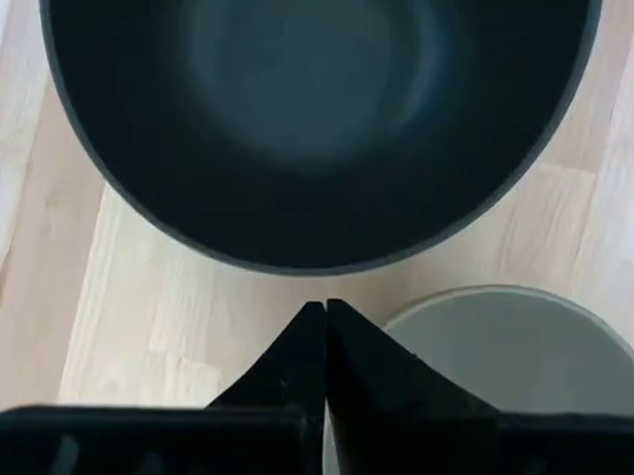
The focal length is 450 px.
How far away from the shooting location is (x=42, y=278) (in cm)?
25.0

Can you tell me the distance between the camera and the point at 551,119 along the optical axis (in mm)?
136

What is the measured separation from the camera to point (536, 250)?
0.878 ft

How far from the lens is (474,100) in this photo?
180 mm

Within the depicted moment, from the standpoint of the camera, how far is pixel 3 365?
250 millimetres

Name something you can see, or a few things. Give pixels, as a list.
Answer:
- grey-green bowl (518, 358)

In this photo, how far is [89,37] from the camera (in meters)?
0.144

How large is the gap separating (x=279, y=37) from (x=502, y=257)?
0.564 feet

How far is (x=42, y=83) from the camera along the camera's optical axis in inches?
9.79

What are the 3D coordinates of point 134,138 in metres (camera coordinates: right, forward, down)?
(-0.066, 0.156, -0.036)

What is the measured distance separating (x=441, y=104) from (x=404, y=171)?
37 mm

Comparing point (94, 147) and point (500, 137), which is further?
point (500, 137)

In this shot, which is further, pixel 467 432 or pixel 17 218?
pixel 17 218

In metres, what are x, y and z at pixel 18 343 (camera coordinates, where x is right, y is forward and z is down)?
(-0.178, 0.250, 0.063)

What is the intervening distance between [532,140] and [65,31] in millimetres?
146

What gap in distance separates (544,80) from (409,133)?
0.064 m

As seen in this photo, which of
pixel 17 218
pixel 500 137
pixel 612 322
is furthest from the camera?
pixel 612 322

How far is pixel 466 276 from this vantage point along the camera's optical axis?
26.4 centimetres
